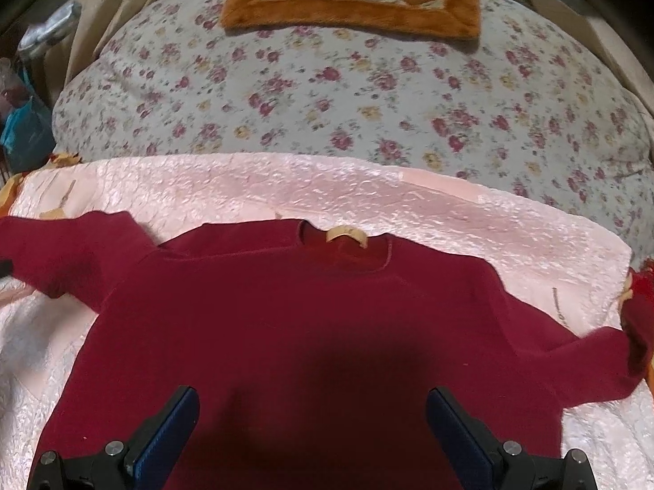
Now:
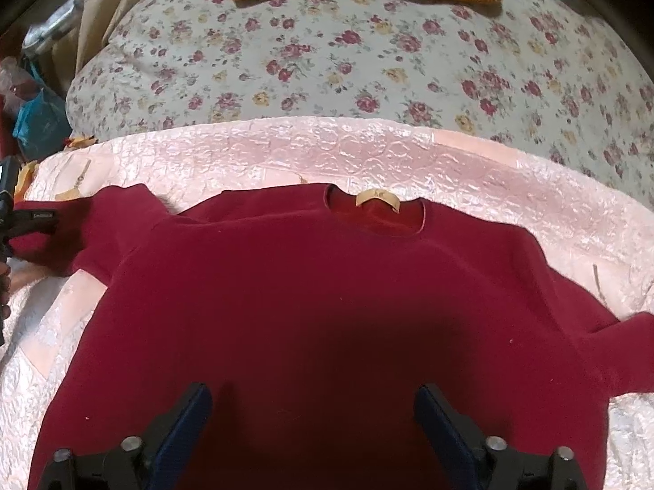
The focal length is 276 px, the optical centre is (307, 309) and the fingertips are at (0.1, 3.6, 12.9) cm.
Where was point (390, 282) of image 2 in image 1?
[356, 316]
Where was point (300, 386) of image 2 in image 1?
[278, 406]
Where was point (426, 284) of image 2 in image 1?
[388, 317]
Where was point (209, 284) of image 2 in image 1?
[195, 316]
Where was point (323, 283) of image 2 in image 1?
[297, 318]
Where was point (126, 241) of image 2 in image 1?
[112, 269]
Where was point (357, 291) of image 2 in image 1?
[327, 324]
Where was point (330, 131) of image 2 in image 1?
[305, 169]
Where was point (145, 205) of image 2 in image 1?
[129, 234]
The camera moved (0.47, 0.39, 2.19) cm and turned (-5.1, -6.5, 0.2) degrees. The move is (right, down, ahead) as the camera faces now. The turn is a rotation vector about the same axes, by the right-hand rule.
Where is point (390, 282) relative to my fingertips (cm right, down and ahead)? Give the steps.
Same point in image 1: (356, 316)
Lens distortion: small
With the camera's turn undone = (356, 316) rotated by (5.1, 6.5, -0.2) degrees = (389, 291)
Shift in y = 291 - 282 = 9 px, too small to triangulate
Depth by eye ≈ 16.3 cm
Right of the camera ≈ 5.1 cm
Down from the camera ≈ -1.7 cm
Offset = (right, down, depth) - fingertips = (5.1, -1.7, 16.3) - (0.1, 3.6, 12.9) = (5.0, -5.3, 3.4) cm
If I closed now, would that point be between the fingertips? no
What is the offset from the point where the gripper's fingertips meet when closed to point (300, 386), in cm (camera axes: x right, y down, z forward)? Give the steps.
Same point in image 1: (278, 406)
Lens distortion: too large to triangulate
Depth by eye ≈ 13.5 cm
Right of the camera = (x - centre x) × depth / focal length = (300 - 307) × 13.5 / 276 = -0.3 cm
Down from the camera = (y - centre y) × depth / focal length = (386 - 309) × 13.5 / 276 = 3.8 cm
Offset = (right, down, depth) - fingertips = (-0.3, 3.8, 13.5) - (0.1, 3.6, 12.9) = (-0.4, 0.2, 0.6) cm
If I closed now, would that point be between the fingertips? maybe
